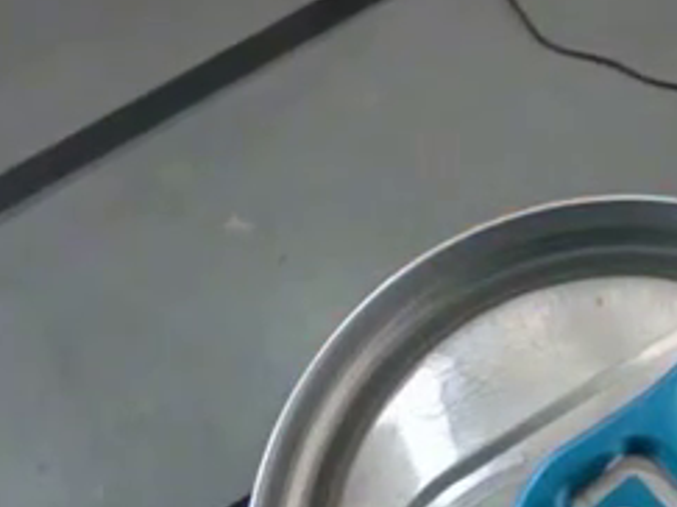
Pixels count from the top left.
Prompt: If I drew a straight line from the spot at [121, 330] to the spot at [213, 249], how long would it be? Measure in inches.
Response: 6.9 in

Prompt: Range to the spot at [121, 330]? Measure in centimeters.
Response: 141.9 cm

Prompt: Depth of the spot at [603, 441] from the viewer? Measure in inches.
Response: 2.8 in

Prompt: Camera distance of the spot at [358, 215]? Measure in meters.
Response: 1.406 m

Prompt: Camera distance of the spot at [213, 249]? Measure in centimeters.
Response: 144.5 cm

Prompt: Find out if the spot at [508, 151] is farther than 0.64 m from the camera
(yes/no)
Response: yes

